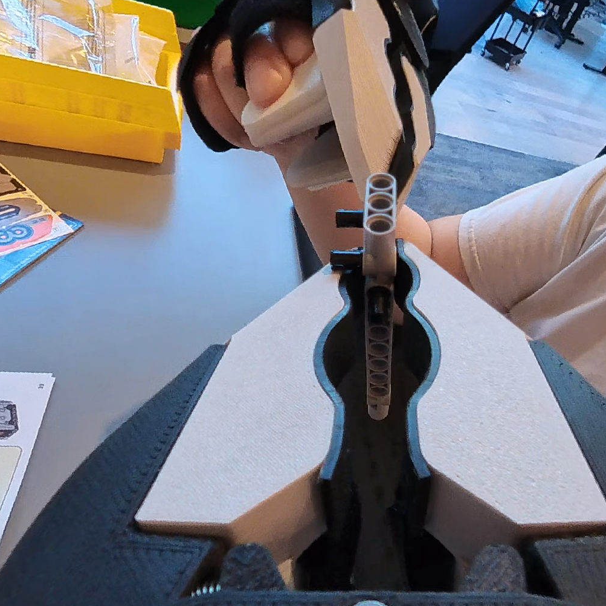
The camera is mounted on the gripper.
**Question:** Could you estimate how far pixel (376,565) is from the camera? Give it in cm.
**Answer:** Close to 34.4 cm.

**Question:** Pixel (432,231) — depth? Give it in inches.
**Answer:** Maybe 17.6 in.

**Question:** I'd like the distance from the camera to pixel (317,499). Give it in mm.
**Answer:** Its depth is about 72 mm.

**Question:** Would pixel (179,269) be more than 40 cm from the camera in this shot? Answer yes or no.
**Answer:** yes

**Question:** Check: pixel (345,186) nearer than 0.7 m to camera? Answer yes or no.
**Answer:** yes

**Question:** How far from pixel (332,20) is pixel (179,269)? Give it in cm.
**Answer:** That's roughly 38.6 cm.

